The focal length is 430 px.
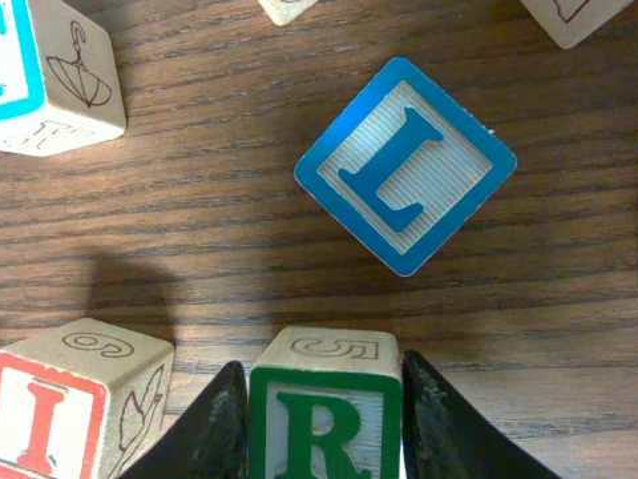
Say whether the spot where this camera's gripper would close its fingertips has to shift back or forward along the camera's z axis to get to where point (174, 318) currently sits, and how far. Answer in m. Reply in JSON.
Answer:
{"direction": "forward", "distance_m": 0.025}

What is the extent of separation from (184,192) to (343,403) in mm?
71

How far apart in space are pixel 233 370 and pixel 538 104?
9.3cm

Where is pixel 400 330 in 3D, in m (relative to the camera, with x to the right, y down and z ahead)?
(0.021, 0.023, 0.111)

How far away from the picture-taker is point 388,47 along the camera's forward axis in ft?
0.354

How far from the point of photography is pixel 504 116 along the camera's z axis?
0.344 ft

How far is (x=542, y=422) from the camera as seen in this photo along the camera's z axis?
0.352 ft

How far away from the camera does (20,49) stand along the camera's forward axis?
3.51 inches

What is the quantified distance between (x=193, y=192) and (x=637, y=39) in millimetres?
114

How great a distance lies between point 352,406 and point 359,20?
0.091 meters

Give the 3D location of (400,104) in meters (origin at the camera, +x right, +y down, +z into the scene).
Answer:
(0.015, -0.025, 0.079)

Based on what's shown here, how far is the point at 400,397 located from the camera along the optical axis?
0.262 feet

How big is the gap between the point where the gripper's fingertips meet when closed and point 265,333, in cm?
2.6

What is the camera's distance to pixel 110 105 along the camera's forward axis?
11.2cm

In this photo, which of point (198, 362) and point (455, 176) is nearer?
point (455, 176)

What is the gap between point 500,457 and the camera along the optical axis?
57 millimetres

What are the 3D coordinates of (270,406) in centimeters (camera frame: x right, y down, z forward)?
(-0.9, 3.2, 8.1)

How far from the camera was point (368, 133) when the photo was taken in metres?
0.080

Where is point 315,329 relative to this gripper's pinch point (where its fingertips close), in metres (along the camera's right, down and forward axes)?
(0.001, -0.011, 0.016)

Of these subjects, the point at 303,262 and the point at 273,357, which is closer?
the point at 273,357

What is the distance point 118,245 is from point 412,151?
0.285 ft

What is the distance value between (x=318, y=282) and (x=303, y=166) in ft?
0.132

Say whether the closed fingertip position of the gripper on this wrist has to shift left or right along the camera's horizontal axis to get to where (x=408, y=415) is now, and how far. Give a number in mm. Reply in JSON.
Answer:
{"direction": "right", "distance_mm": 20}

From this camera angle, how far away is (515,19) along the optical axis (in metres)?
0.103
